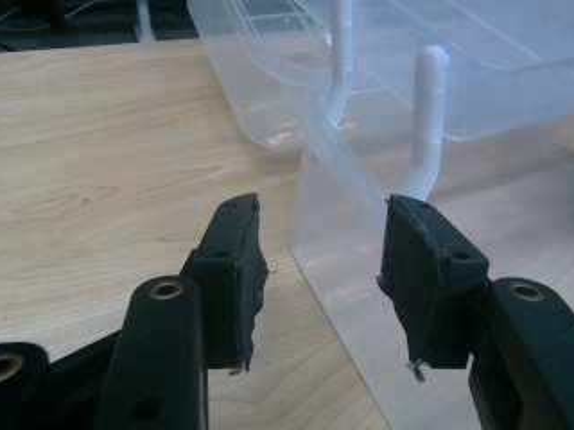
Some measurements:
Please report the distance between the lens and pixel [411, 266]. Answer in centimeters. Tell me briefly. In camera coordinates, pixel [411, 266] has a depth of 9.0 centimeters.
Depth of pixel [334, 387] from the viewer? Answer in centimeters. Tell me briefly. Pixel [334, 387] has a depth from the camera of 19.4 centimeters.
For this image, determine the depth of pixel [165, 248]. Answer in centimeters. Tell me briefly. Pixel [165, 248] has a depth from the camera of 23.5 centimeters.
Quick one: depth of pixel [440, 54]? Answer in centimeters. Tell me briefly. The distance between the lens and pixel [440, 54] is 12.0 centimeters.
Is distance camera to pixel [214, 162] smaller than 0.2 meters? No.
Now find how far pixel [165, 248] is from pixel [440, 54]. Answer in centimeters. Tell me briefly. The vector from pixel [440, 54] to pixel [165, 248] has a length of 18.0 centimeters.
